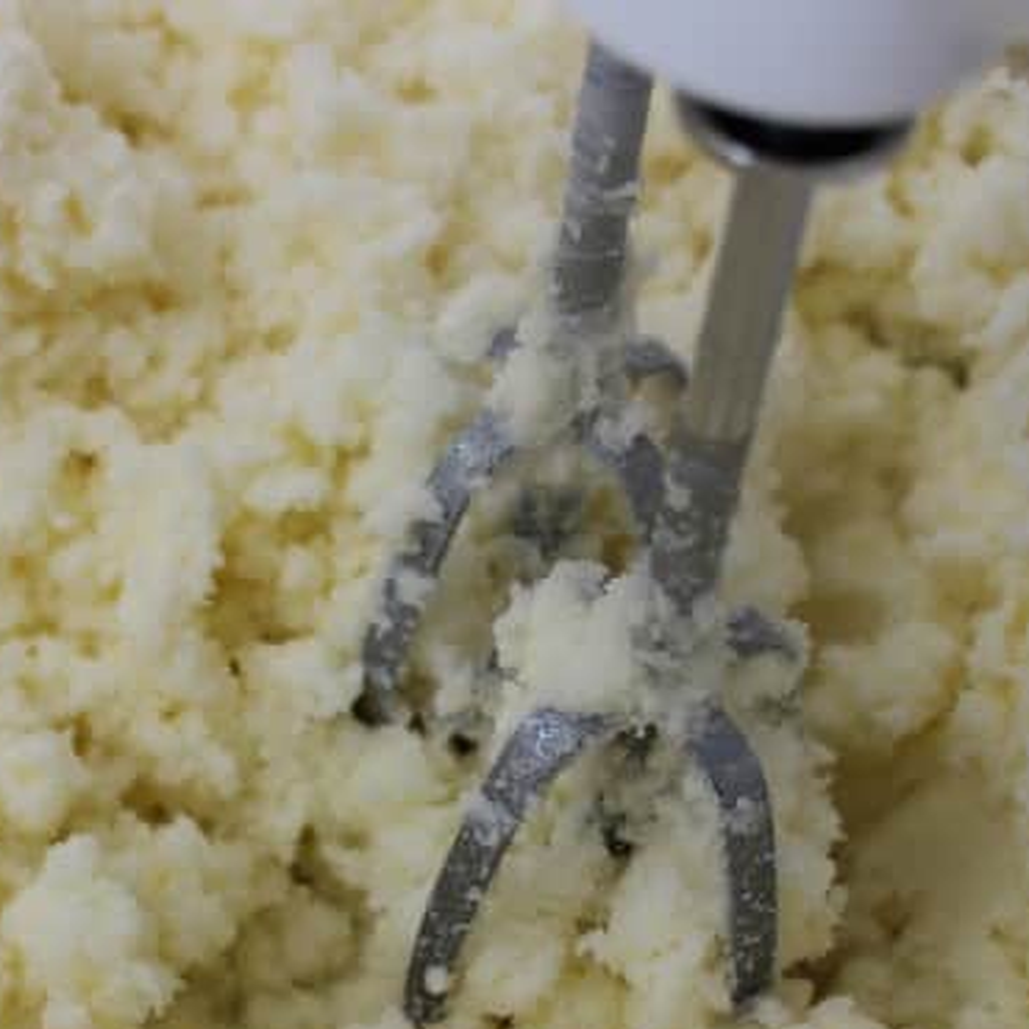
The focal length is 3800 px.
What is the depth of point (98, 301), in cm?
43.4
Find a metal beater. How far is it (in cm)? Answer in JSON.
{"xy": [654, 496], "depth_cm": 41.3}
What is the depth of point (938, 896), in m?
0.43
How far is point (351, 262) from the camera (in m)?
0.43
